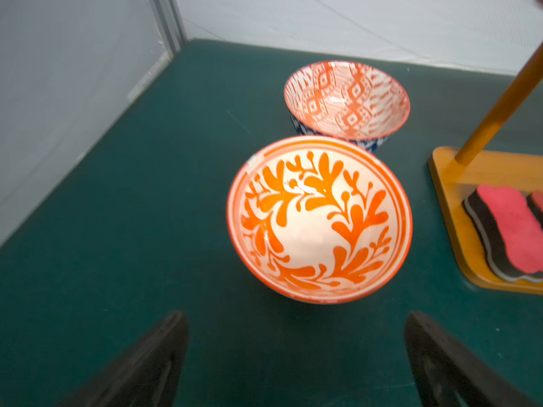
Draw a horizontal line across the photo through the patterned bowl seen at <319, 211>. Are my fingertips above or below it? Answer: Below
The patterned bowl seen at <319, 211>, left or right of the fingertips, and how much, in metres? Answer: Right: 0.019 metres
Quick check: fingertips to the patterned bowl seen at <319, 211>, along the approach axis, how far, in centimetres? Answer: Roughly 10.1 centimetres
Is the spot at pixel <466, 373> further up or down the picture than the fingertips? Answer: Down
